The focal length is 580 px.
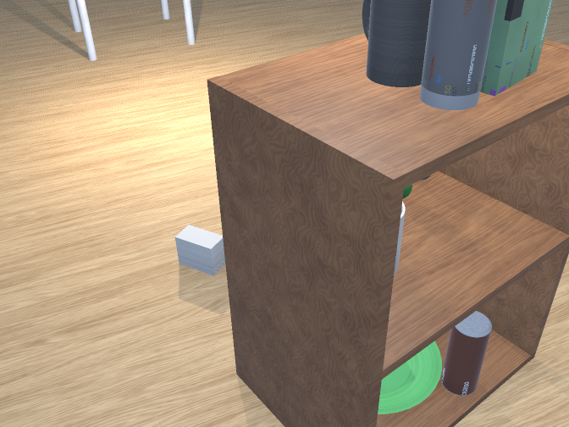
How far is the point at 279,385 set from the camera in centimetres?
81.0

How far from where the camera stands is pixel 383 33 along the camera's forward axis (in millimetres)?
598

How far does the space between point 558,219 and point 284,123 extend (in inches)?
18.18

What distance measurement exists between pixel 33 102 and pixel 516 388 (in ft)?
5.32

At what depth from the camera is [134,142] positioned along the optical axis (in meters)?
1.60

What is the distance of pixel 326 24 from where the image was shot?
96.62 inches

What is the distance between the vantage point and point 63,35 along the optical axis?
240.1cm

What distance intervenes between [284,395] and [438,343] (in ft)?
0.98

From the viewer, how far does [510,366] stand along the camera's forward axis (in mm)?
919

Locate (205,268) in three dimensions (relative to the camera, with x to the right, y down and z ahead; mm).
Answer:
(-156, 109, 1136)

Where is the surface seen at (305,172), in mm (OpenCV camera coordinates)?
(20, -40, 563)

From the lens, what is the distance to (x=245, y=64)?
2078 mm

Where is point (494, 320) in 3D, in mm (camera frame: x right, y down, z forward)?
(352, 180, 973)

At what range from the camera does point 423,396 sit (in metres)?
0.85

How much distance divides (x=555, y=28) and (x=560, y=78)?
1985mm

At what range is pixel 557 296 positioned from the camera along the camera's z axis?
1.07 m

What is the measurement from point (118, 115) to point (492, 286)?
4.390 feet
